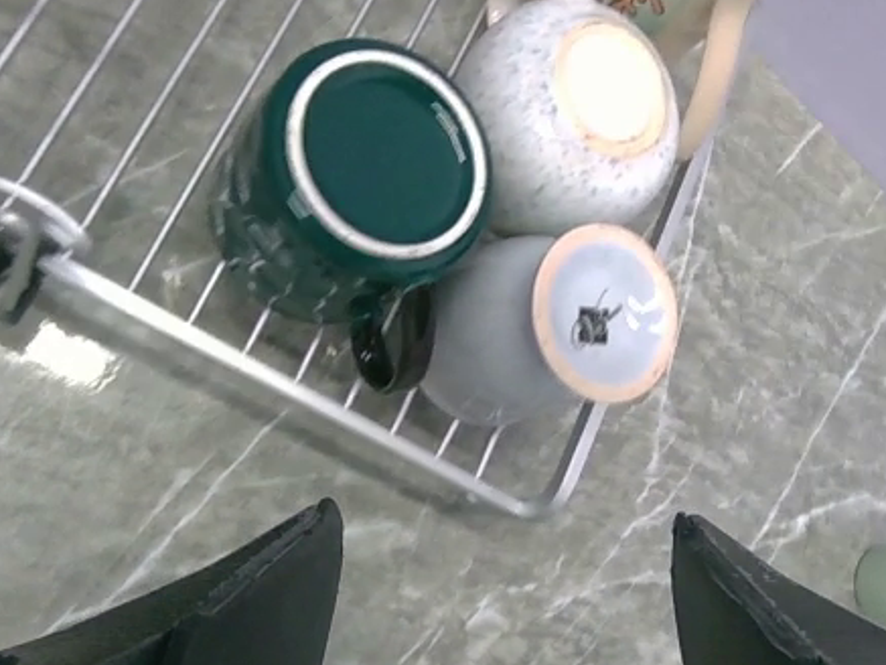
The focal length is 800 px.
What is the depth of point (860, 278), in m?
0.596
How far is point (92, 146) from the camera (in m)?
0.328
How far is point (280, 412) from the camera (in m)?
0.368
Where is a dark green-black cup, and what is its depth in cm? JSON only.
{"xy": [351, 179], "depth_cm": 25.5}
